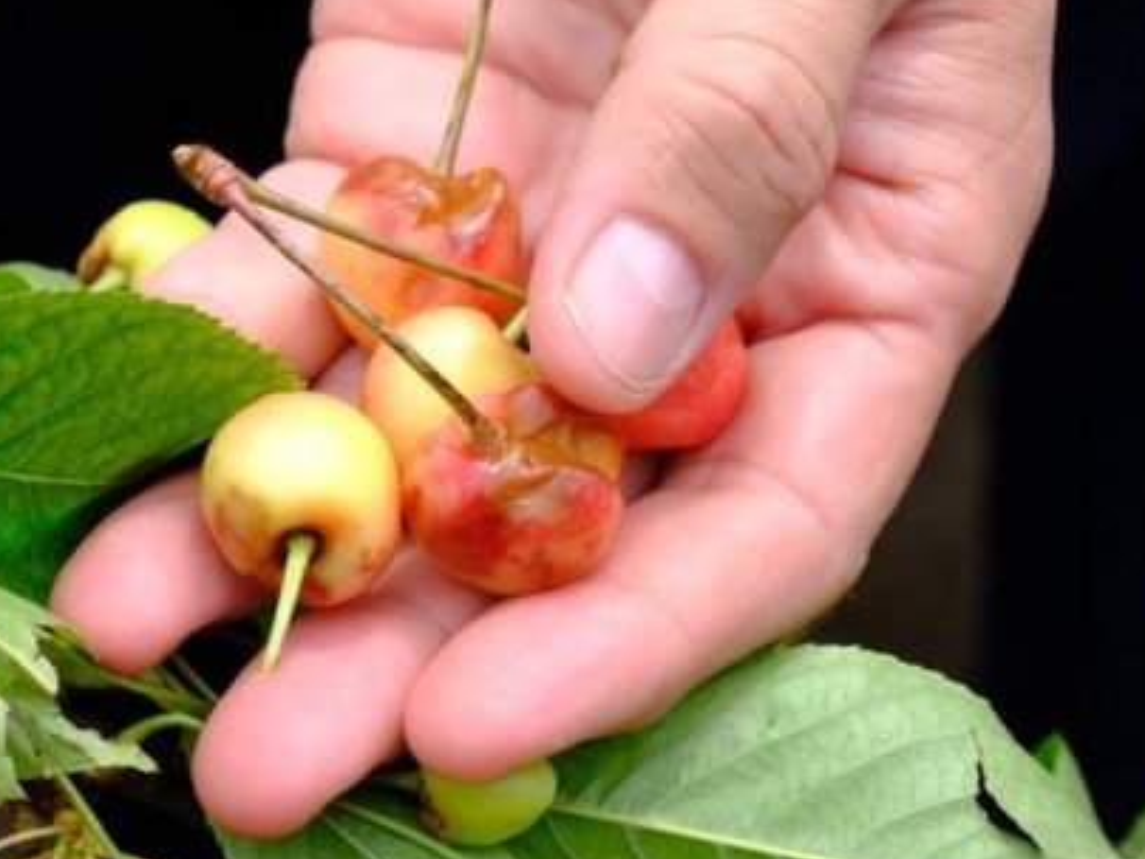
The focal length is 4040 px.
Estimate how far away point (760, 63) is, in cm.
39.7
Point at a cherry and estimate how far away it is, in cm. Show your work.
Location: (517, 491)
Opposite edges: (409, 528), (624, 455)
Apparent size = √((624 − 409)² + (528 − 455)²) = 227 px
Physical size ≈ 2.2 cm
Depth = focal length × physical size ÷ apparent size = 4040 × 2.2 ÷ 227 = 39.2 cm
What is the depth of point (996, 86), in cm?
43.9
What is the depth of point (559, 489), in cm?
39.1
